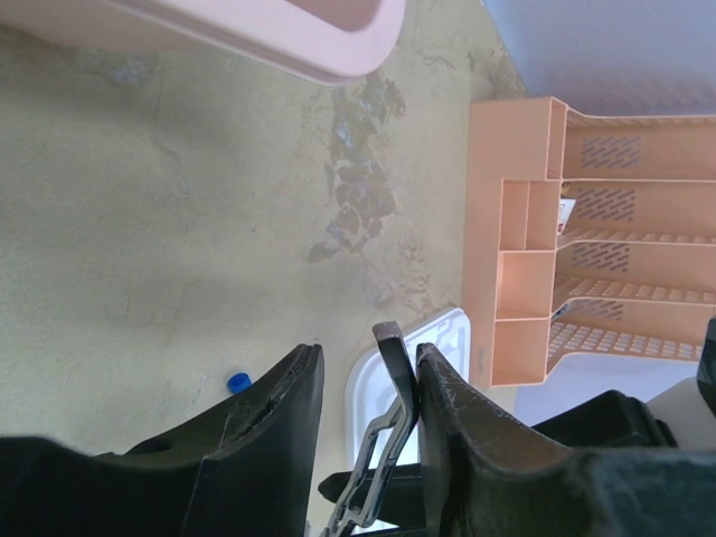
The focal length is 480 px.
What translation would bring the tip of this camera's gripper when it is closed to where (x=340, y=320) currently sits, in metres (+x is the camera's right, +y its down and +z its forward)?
(-0.016, 0.014, 0.230)

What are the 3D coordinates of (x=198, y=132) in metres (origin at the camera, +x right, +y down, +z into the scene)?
(-0.084, -0.072, 0.262)

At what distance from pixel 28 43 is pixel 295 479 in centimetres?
20.0

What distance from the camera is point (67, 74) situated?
0.210 metres

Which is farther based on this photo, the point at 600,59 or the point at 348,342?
the point at 600,59

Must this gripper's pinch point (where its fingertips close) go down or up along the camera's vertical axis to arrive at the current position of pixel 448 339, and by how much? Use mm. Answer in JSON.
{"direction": "down", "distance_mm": 49}

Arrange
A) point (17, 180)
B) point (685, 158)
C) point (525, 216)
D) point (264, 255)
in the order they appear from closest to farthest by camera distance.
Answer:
point (17, 180), point (264, 255), point (525, 216), point (685, 158)

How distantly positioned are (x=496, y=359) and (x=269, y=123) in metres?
0.402

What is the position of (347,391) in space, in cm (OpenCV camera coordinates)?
(-0.8, 10.0, 39.4)

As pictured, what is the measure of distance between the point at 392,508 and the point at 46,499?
0.167m

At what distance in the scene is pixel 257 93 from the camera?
28.9 centimetres

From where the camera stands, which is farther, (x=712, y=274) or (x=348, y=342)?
(x=712, y=274)

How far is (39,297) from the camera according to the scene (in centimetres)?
21.1

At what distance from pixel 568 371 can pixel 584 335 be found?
8.9cm

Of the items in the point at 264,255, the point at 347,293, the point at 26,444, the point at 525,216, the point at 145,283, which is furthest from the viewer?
the point at 525,216

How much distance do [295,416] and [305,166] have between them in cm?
24.7

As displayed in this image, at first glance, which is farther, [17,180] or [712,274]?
[712,274]

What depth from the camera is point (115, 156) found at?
22.9 cm

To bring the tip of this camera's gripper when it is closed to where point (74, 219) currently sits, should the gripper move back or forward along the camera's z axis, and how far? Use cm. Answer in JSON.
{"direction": "forward", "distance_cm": 7.0}

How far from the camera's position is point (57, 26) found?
17.3 cm

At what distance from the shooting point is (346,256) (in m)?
0.374

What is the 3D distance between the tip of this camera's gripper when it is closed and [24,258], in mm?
153

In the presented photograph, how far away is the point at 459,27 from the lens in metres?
0.481

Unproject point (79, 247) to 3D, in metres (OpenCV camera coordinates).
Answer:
(-0.123, -0.009, 0.221)

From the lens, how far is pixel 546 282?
21.78 inches

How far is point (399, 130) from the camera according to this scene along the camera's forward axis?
0.414 metres

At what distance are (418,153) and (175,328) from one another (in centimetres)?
27.5
